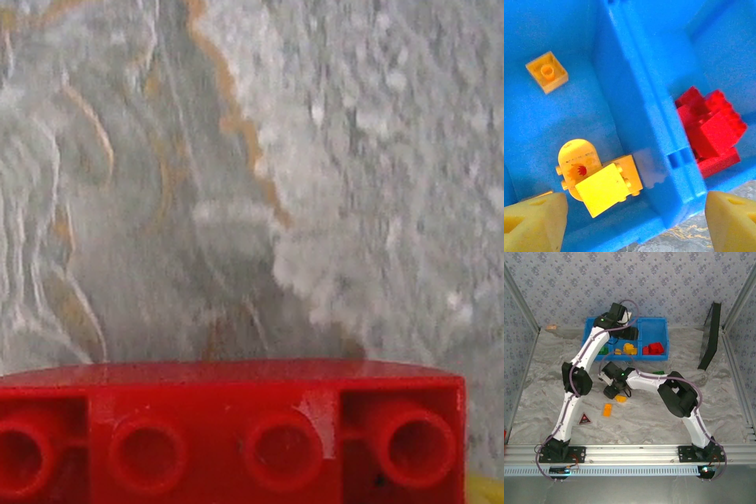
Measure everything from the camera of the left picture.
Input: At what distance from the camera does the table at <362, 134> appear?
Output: Around 99 millimeters.
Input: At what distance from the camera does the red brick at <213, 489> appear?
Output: Around 73 millimeters.
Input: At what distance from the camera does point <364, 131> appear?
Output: Around 99 millimeters.
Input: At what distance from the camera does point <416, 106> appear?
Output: Around 99 millimeters.
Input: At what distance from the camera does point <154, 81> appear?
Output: Around 96 millimeters.
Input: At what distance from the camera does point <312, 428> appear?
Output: Around 72 millimeters.
